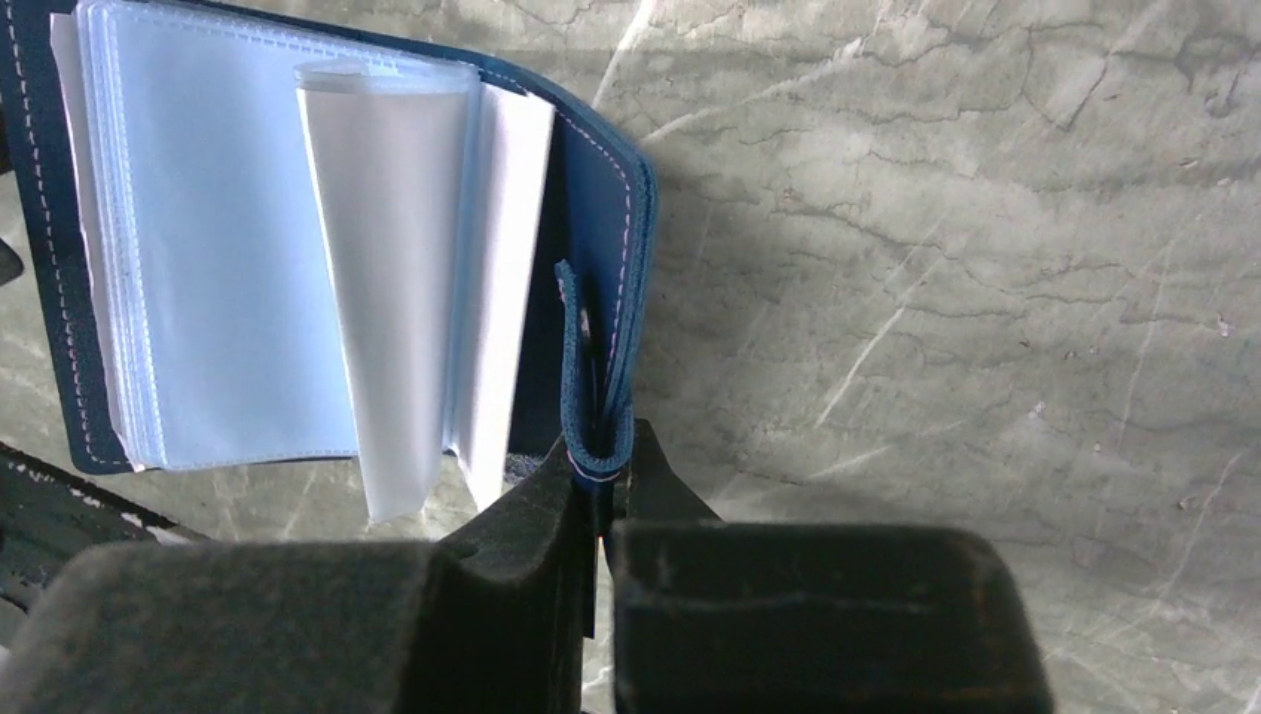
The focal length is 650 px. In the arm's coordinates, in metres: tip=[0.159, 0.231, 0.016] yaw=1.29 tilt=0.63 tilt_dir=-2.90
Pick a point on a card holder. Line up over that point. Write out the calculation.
Card holder: at (589, 164)
Going straight down, the gripper lands at: (632, 417)
Gap right in the image ≈ 0.006 m (measured in the arm's xy plane; from this camera angle, the point appears left of the landing spot)
Gap up in the image ≈ 0.061 m
Image right, in the arm's axes = (cos(yaw), sin(yaw)) = (cos(1.29), sin(1.29)) = (0.277, 0.961)
Image up, in the arm's axes = (-sin(yaw), cos(yaw)) = (-0.961, 0.277)
Move = gap right * image right + gap up * image up = 0.006 * (0.277, 0.961) + 0.061 * (-0.961, 0.277) = (-0.057, 0.023) m
Target = tip + move = (0.159, 0.231) + (-0.057, 0.023) = (0.102, 0.254) m
Length of the move = sqrt((-0.057)^2 + 0.023^2) = 0.061 m
Lined up before the move (within 0.02 m)? 0.061 >= 0.02, so no
